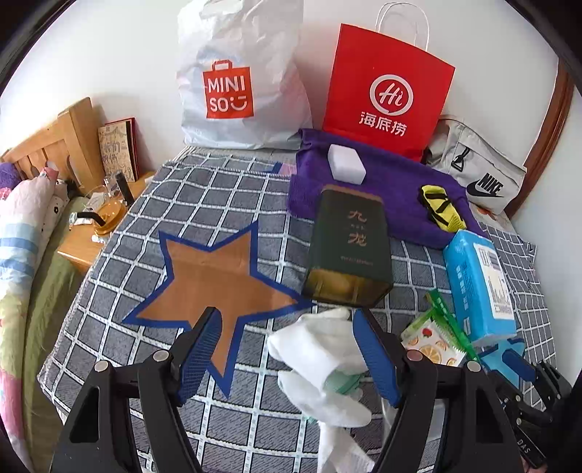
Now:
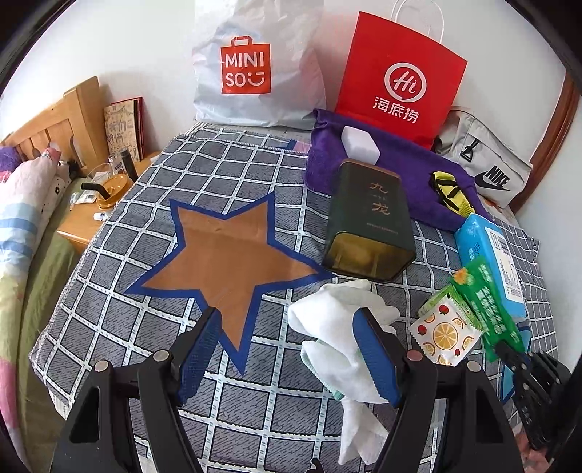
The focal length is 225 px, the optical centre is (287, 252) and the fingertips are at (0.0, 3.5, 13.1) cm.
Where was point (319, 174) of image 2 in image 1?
[303, 199]
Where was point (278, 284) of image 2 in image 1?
[259, 314]
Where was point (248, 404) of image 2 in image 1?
[233, 423]
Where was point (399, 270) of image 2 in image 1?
[379, 296]
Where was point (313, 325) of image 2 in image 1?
[288, 356]
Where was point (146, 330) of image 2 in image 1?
[142, 357]
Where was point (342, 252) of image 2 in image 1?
[322, 281]
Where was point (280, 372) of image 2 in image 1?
[261, 395]
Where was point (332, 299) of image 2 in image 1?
[306, 332]
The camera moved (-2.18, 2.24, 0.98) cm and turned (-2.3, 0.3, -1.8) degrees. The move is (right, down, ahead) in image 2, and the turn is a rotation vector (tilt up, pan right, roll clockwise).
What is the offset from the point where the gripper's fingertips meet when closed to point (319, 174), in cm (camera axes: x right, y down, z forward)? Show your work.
In image 1: (303, 199)
Lens distortion: too large to triangulate
Depth by eye ≈ 26.6 cm
Right of the camera ≈ 4.0 cm
Down from the camera ≈ -9.7 cm
Offset = (right, down, depth) − fingertips = (4.0, -9.7, 26.6) − (0.0, 3.5, 13.1) = (4.0, -13.2, 13.5) cm
Would closing now pinch that exact spot? no
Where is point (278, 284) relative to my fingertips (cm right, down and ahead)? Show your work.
In image 1: (259, 314)
Lens distortion: small
With the camera's turn undone = (259, 314) rotated by (2.3, -0.3, 1.8) degrees = (256, 304)
Parallax in x = 256 − 278 = -22 px
Pixels from centre = 256 − 287 = -31 px
Depth = (focal length × move right − pixels from centre × move ahead) ÷ parallax = (225 × (-2.18) − (-31) × 0.98) ÷ (-22) = (-490.5 − (-30.38)) ÷ (-22) = -460.12 ÷ (-22) = 20.9 cm
Right of the camera = (x − centre x) × depth ÷ focal length = (278 − 287) × 20.9 ÷ 225 = -0.8 cm
Down from the camera = (y − centre y) × depth ÷ focal length = (284 − 252) × 20.9 ÷ 225 = 3.0 cm
Offset = (right, down, depth) − fingertips = (-0.8, 3.0, 20.9) − (0.0, 3.5, 13.1) = (-0.8, -0.5, 7.8) cm
Would closing now pinch that exact spot? no
